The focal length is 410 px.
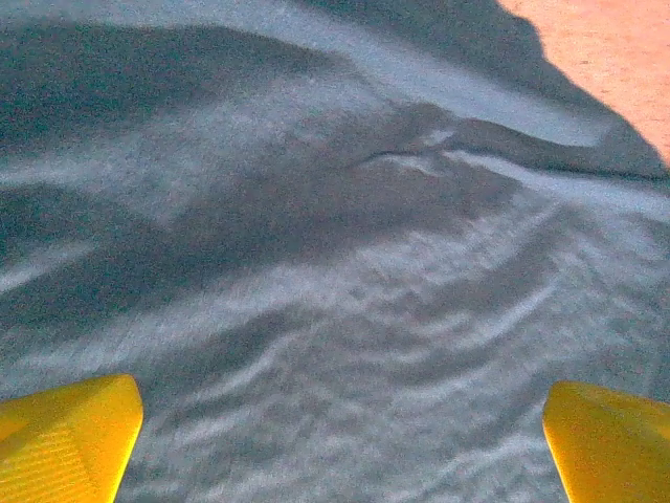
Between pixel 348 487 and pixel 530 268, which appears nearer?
pixel 348 487

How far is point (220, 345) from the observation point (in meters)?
0.160

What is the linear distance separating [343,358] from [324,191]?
0.075 meters

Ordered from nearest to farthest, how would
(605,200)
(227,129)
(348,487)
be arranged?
(227,129) → (348,487) → (605,200)

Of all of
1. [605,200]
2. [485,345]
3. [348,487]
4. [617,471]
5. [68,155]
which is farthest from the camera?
[605,200]

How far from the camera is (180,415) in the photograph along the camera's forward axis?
156mm

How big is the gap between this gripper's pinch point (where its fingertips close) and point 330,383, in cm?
9.3

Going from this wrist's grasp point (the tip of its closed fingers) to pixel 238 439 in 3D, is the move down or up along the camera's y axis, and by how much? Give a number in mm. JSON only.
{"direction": "down", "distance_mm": 43}

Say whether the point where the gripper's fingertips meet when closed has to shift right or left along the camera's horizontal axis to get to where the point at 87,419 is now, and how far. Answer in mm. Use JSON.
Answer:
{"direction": "left", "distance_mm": 48}

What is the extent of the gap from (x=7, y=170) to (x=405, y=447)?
7.94 inches

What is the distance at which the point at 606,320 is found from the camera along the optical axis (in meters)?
0.267

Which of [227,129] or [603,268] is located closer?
[227,129]

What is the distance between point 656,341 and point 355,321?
257 millimetres

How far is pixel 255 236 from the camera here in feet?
0.527

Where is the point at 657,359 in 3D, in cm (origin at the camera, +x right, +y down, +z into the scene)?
(24.1, 8.1, 30.1)

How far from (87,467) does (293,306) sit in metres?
0.101

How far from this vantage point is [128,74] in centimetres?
13.6

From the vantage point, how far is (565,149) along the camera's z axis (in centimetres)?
23.1

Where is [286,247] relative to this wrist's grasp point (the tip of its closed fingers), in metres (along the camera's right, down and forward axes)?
(-0.021, -0.036, 0.074)

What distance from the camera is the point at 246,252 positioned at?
16.0 centimetres

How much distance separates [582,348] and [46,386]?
11.23 inches

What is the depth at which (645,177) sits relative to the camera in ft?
0.881

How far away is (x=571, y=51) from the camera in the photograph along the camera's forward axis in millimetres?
224

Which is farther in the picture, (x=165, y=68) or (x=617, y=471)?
(x=165, y=68)

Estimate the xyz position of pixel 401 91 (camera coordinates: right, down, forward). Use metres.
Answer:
(0.030, -0.071, 0.181)

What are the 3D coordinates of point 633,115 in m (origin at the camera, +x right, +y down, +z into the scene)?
(0.189, -0.085, 0.255)

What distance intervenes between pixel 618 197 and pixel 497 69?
4.97 inches
